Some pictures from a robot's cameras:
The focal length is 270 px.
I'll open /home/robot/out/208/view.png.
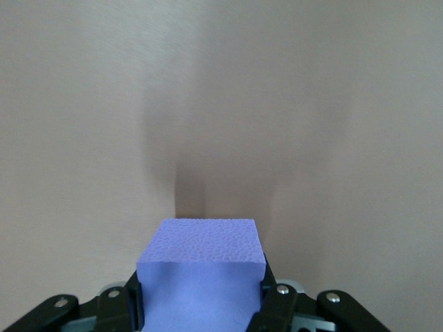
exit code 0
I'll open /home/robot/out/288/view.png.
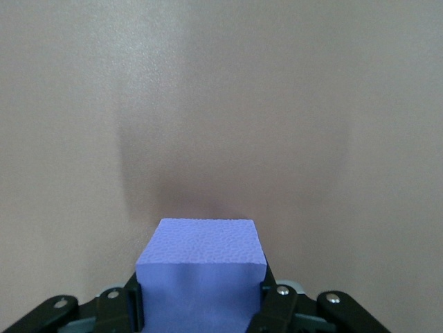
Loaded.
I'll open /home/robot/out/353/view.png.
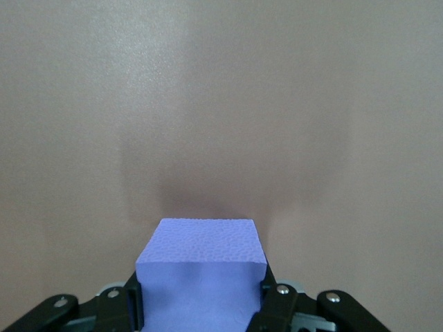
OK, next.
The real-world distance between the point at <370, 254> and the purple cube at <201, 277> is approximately 13.4 cm.
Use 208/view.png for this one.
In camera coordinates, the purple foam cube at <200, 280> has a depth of 12.2 cm.
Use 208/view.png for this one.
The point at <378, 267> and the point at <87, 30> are 28.1 cm apart.
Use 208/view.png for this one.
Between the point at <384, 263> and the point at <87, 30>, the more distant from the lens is the point at <384, 263>.
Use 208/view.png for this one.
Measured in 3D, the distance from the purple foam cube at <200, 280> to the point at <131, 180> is 9.9 cm.
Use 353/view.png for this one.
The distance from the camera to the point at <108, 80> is 16.2 cm.
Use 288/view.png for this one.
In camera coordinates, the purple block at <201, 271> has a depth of 12.0 cm.
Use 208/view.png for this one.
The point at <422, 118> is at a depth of 20.0 cm.
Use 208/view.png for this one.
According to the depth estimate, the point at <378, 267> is 21.9 cm from the camera.
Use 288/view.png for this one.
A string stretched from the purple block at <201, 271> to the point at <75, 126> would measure 11.5 cm.
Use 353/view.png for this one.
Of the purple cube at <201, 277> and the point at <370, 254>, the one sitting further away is the point at <370, 254>.
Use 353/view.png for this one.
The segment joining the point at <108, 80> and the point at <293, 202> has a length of 14.1 cm.
